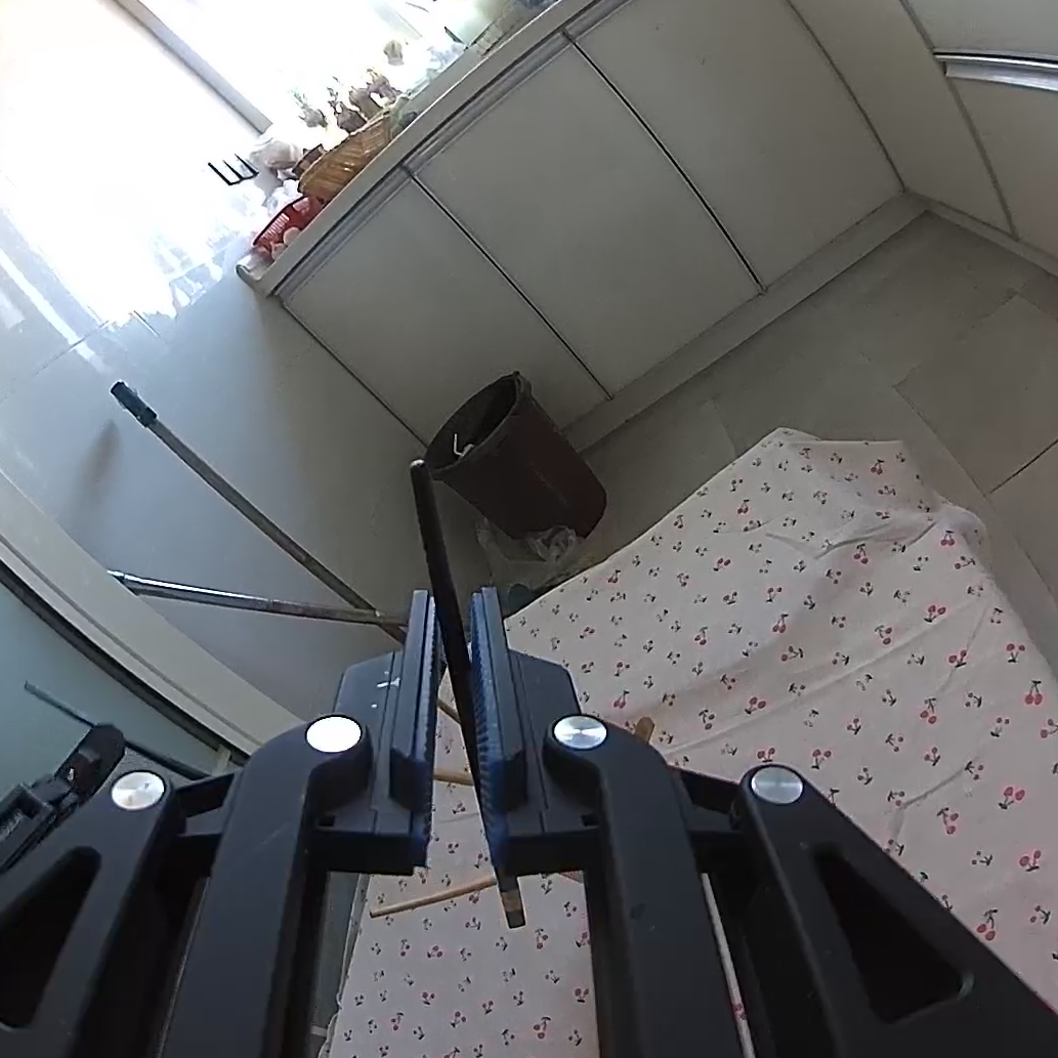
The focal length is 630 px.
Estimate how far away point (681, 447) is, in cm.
118.3
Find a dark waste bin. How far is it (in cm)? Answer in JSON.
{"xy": [522, 467], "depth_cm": 112.5}
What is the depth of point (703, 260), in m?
1.143
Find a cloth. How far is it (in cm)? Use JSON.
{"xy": [820, 702], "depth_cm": 36.7}
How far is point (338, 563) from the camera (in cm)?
102.1
